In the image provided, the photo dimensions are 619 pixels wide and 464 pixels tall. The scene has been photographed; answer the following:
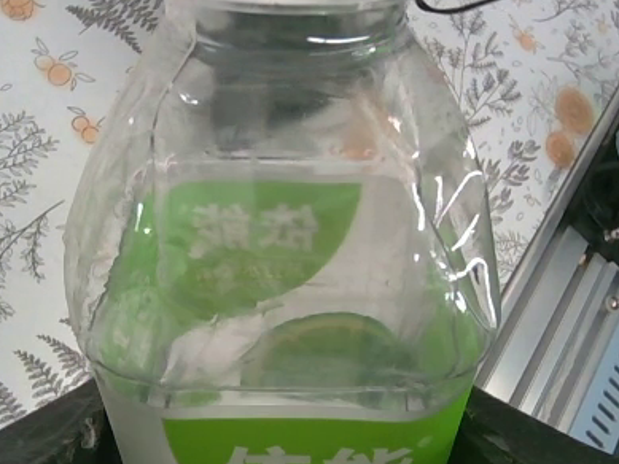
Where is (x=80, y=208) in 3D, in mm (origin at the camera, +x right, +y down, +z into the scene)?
(-106, -11, 285)

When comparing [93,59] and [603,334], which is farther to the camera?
[603,334]

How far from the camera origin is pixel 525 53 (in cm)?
49.6

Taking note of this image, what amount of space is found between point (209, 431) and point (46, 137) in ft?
0.936

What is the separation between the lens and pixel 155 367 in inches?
2.95

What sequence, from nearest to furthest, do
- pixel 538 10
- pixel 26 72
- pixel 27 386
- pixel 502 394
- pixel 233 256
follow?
1. pixel 233 256
2. pixel 27 386
3. pixel 26 72
4. pixel 502 394
5. pixel 538 10

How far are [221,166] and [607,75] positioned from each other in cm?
53.7

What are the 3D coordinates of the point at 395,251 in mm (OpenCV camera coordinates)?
(10, 2, 75)

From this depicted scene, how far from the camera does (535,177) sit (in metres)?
0.464

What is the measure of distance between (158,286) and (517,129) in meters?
0.438

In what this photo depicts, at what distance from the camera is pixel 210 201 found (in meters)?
0.073

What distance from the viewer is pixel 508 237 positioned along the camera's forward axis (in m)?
0.438

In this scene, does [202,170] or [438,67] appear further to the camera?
[438,67]

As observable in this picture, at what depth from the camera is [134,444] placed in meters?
0.083

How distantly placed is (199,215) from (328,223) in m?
0.015

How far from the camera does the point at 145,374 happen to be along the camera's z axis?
2.96 inches

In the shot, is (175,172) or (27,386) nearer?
(175,172)

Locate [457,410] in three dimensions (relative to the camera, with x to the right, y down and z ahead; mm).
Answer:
(21, 25, 86)

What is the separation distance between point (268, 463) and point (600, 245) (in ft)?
1.454

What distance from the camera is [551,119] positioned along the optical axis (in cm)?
48.8

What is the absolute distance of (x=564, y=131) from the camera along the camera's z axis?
0.491 meters

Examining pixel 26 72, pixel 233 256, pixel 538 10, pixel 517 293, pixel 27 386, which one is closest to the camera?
pixel 233 256
